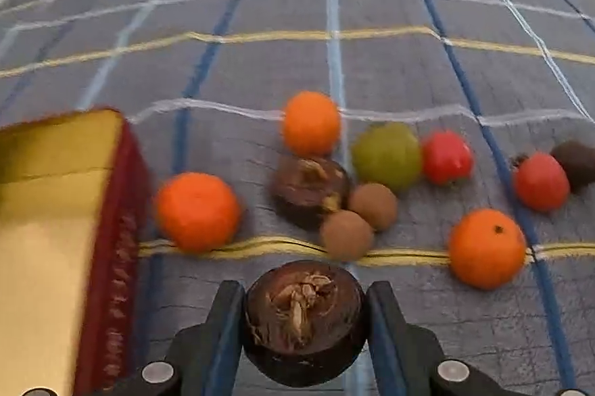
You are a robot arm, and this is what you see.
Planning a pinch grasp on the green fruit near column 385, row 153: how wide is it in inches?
About 1.5 in across.
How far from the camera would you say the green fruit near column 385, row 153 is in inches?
I'd estimate 8.3 in.
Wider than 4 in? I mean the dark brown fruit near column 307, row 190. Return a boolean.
false
